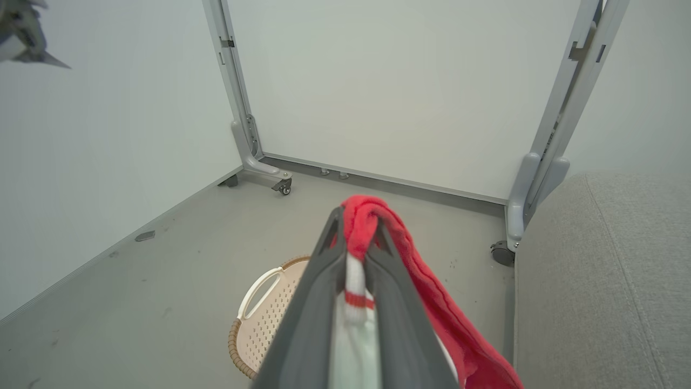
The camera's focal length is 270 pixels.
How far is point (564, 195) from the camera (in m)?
0.436
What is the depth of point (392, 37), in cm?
69.6
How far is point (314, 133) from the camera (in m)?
0.970
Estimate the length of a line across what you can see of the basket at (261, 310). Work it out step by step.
True size: about 18.3 cm
Edges: (236, 366), (283, 263)
Apparent size = sqrt((283 - 236)^2 + (366 - 263)^2) = 113 px
